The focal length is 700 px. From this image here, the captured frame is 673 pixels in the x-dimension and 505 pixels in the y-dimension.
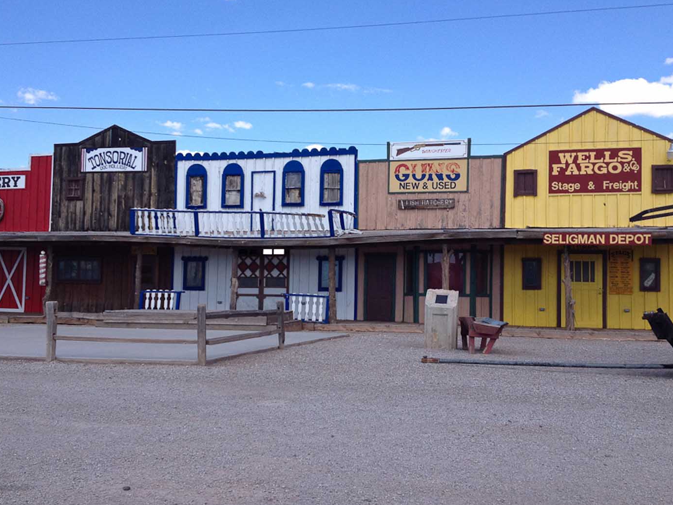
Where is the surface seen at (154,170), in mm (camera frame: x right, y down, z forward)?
(-6040, -2729, 23151)

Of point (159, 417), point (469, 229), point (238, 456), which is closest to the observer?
point (238, 456)

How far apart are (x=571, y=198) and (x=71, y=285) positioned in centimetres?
1614

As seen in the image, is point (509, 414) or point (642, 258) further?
point (642, 258)

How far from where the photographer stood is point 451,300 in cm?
1403

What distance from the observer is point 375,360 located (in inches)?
494

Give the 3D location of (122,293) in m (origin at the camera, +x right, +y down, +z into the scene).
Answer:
(-7.07, 1.34, 22.97)

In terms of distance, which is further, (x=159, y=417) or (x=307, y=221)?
(x=307, y=221)

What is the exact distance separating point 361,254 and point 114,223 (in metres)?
8.51

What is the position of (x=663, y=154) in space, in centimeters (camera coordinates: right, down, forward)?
(898, -269, 1943)

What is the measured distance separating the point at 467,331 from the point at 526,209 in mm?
7525

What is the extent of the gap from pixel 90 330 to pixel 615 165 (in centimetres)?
1473

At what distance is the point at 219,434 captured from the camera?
22.3 ft

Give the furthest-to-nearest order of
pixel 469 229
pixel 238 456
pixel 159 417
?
pixel 469 229 > pixel 159 417 > pixel 238 456

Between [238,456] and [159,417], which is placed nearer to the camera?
[238,456]

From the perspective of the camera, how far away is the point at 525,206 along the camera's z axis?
20261 millimetres

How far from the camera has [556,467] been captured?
5.75 metres

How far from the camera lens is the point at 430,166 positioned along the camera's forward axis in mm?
21109

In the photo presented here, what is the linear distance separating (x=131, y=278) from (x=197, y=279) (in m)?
2.42

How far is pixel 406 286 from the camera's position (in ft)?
68.8

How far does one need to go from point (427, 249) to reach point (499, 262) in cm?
211

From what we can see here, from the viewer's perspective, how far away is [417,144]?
21.2m

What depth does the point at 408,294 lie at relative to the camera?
20960mm
